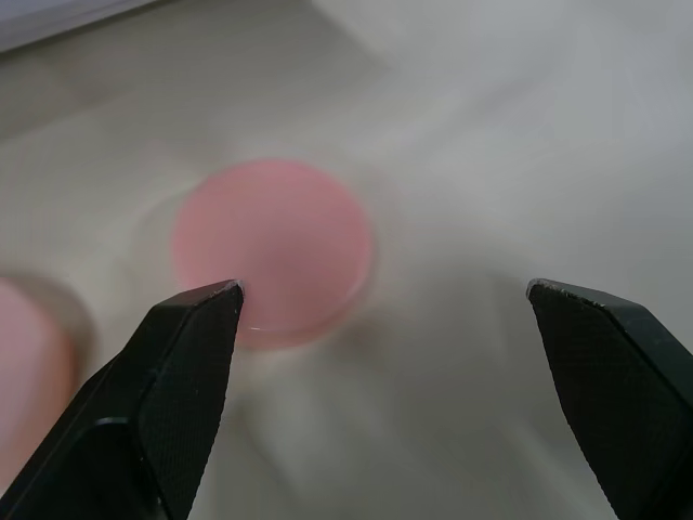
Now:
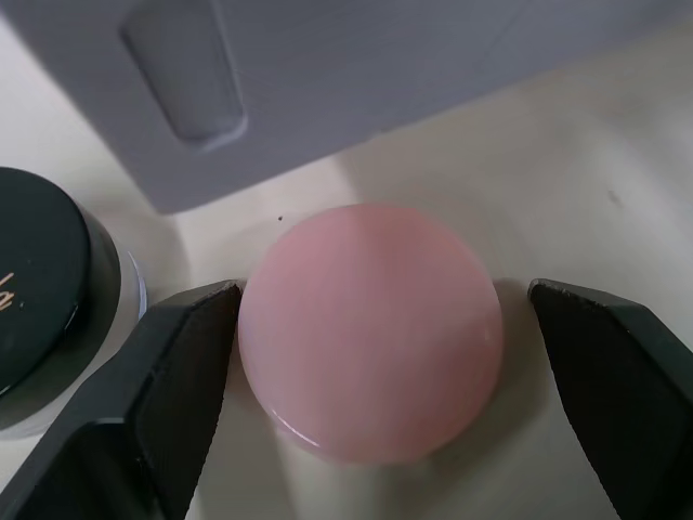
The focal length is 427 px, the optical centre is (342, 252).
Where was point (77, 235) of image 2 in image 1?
moved
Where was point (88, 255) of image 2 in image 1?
moved
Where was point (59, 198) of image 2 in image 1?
out of view
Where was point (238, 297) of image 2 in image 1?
on the gripper
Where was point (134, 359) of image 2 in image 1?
on the gripper
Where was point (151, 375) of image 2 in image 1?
on the gripper
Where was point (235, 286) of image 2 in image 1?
on the gripper
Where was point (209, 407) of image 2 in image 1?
on the gripper
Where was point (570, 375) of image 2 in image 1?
on the gripper
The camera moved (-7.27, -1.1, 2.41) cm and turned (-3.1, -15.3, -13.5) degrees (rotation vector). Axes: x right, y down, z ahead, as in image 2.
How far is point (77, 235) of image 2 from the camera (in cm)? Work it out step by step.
Same point in image 1: it moved, so can't triangulate
Estimated depth ~ 7.9 cm
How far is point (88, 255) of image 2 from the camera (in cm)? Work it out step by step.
Same point in image 1: it moved, so can't triangulate
Estimated depth ~ 7.8 cm
